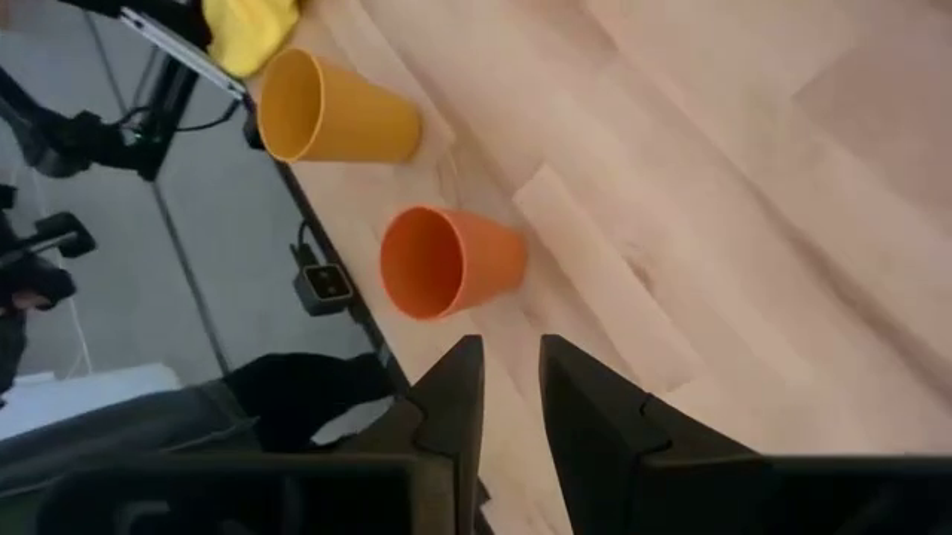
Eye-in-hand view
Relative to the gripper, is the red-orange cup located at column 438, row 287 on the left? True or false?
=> True.
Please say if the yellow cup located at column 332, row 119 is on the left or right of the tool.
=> Left.
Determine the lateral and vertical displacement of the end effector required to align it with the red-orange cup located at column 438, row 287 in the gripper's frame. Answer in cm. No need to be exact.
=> 4cm left, then 9cm down.
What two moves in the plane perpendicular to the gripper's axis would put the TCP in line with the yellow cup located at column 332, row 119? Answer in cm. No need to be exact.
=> 12cm left, then 4cm up.
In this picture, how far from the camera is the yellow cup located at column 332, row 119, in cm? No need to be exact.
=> 36cm.
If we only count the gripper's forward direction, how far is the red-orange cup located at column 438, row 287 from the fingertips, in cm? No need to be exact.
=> 25cm.
